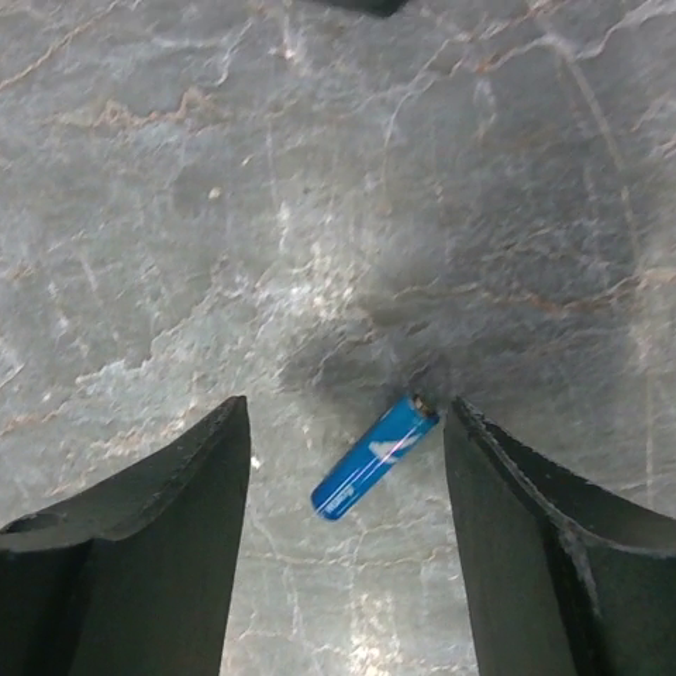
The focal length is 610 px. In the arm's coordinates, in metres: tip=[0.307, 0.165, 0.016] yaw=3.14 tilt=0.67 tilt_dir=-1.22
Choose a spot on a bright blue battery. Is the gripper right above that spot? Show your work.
Bright blue battery: pixel (409, 421)
Going straight down, the gripper lands at: (359, 394)
Gap right in the picture ≈ 0.015 m
Gap up in the picture ≈ -0.004 m
Picture right, in the arm's axes = (cos(yaw), sin(yaw)) = (cos(3.14), sin(3.14)) = (-1.000, 0.002)
Picture up, in the arm's axes = (-sin(yaw), cos(yaw)) = (-0.002, -1.000)
Move = gap right × picture right + gap up × picture up = 0.015 × (-1.000, 0.002) + (-0.004) × (-0.002, -1.000) = (-0.015, 0.004) m
New position = tip + move = (0.307, 0.165) + (-0.015, 0.004) = (0.292, 0.169) m
Distance to move = √((-0.015)² + 0.004²) = 0.016 m
Lined up (within 0.02 m)? 0.016 < 0.02, so yes
